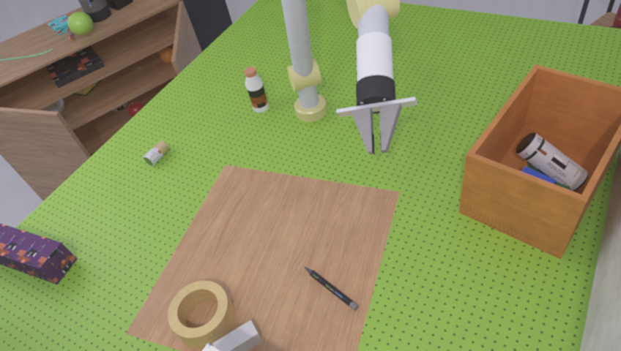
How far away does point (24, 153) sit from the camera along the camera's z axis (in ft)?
5.355

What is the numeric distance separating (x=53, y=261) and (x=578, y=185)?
3.491ft

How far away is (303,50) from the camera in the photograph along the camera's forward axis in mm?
1049

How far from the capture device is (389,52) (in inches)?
28.53

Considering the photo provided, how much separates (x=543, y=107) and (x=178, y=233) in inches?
33.00

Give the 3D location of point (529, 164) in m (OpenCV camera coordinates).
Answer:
(0.451, -0.022, 0.970)

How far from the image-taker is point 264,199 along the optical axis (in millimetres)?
1062

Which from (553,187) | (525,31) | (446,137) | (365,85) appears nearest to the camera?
(365,85)

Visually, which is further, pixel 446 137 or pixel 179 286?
pixel 446 137

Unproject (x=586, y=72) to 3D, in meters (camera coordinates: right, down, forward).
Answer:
(0.690, -0.257, 1.178)

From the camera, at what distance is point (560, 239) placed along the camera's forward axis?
32.45 inches

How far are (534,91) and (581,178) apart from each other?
0.693 feet

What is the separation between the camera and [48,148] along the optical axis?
5.129ft

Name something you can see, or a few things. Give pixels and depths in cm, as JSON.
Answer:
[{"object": "battery", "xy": [156, 153], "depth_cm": 118.5}, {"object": "can", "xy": [551, 161], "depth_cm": 91.2}, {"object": "bottle", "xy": [255, 90], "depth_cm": 121.8}]

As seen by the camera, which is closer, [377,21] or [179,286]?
[377,21]

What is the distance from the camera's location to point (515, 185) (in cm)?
80.7

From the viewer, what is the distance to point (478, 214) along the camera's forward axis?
0.924 metres

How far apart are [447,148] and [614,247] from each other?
1.382 feet
